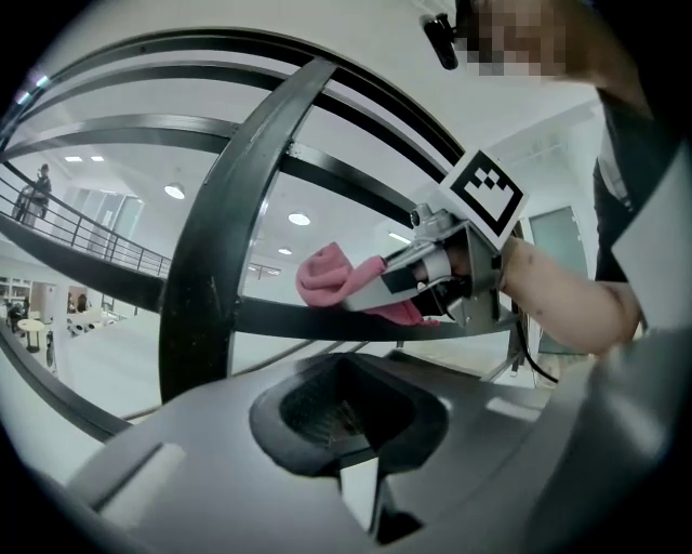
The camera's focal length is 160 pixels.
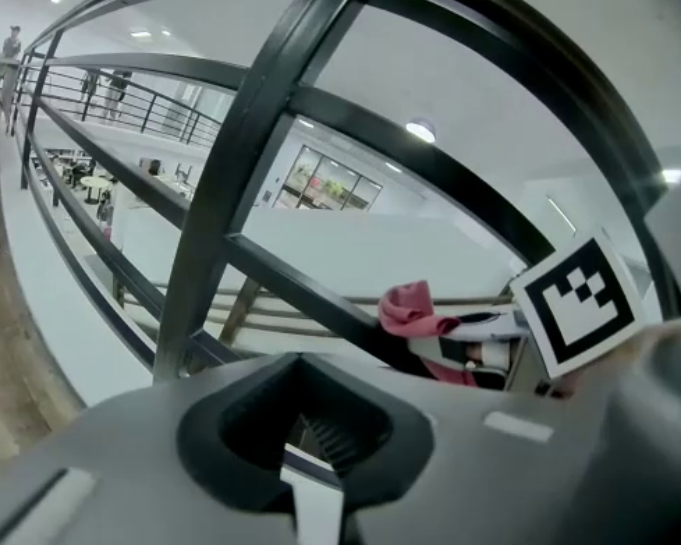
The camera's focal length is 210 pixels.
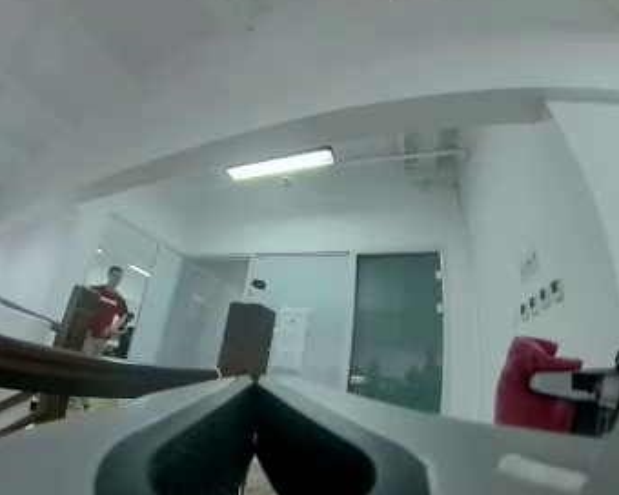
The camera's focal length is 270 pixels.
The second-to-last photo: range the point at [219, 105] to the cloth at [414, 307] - 594.9 cm
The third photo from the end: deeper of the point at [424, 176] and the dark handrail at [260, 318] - the point at [424, 176]
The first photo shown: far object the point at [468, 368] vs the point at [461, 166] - the point at [468, 368]
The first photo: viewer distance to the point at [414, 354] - 155.6 cm
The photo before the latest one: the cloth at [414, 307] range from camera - 21.1 cm
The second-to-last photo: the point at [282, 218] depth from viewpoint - 157.5 cm
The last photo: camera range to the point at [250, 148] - 137.3 cm
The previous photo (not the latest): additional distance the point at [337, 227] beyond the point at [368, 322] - 134.9 cm
